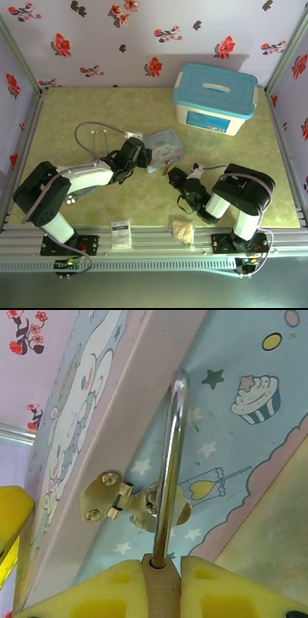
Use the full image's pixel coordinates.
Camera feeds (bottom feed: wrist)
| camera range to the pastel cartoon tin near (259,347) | 101 mm |
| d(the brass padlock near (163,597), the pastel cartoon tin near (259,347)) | 76 mm |
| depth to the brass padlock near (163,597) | 86 mm |
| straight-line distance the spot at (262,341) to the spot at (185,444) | 40 mm |
